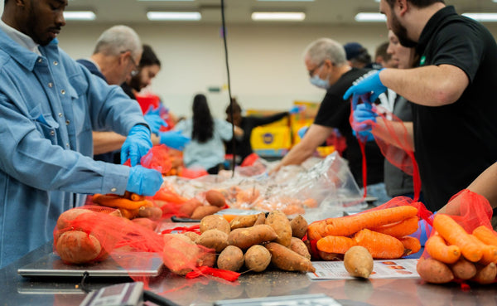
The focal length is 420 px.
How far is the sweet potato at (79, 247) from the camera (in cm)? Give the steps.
Opposite edges: (55, 247), (101, 247)
Actual span ≈ 10.8 cm
Span in pixels = 101 − 55 = 46 px
Depth = focal length × actual span / span in pixels = 420 × 10.8 / 46 = 98.6 cm
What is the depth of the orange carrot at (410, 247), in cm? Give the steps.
Opposite edges: (400, 240), (419, 240)
Actual span ≈ 5.3 cm
Span in pixels = 419 − 400 = 19 px
Depth = focal length × actual span / span in pixels = 420 × 5.3 / 19 = 117.2 cm
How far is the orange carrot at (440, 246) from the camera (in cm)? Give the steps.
Opposite edges: (426, 241), (457, 260)
Actual span ≈ 7.8 cm
Span in pixels = √((457 − 426)² + (260 − 241)²) = 36 px
Depth = focal length × actual span / span in pixels = 420 × 7.8 / 36 = 91.0 cm
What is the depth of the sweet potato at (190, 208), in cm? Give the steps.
Opposite edges: (196, 198), (179, 217)
Actual span ≈ 10.6 cm
Span in pixels = √((196 − 179)² + (217 − 198)²) = 25 px
Depth = focal length × actual span / span in pixels = 420 × 10.6 / 25 = 178.1 cm
